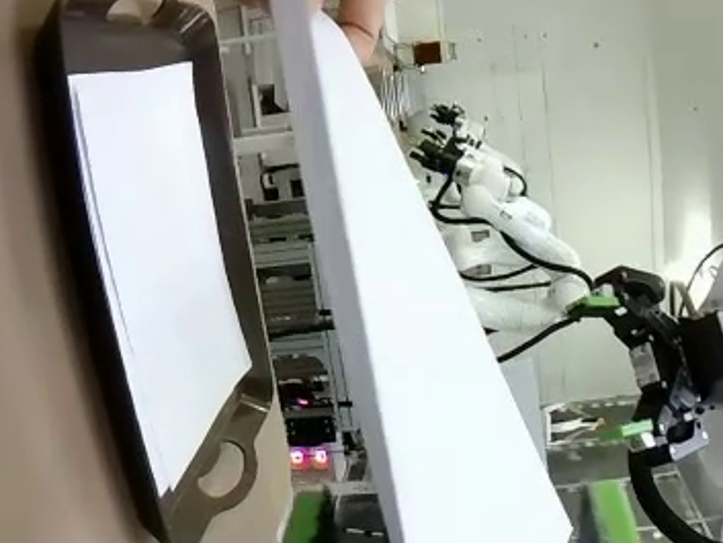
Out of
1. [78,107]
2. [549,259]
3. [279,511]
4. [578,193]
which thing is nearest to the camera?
[78,107]

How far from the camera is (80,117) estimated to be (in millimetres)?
440

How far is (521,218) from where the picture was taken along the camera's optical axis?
7.506 ft

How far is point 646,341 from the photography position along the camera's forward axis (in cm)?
54.1

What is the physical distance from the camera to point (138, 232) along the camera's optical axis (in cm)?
51.8

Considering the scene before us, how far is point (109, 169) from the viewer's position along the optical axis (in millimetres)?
477

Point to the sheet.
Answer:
(424,404)

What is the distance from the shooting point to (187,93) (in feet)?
2.06

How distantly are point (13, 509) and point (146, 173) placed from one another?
10.83 inches

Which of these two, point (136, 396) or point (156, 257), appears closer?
point (136, 396)

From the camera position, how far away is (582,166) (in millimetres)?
4824

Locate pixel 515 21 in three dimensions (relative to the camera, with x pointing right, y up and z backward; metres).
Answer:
(0.974, 1.624, -4.542)

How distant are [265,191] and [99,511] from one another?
3683 mm

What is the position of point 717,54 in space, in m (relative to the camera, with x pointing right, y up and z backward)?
(1.855, 1.160, -3.472)

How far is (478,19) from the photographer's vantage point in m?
4.55

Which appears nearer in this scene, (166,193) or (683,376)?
(683,376)

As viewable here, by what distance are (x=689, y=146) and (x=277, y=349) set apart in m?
3.17

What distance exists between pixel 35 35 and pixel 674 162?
15.053 ft
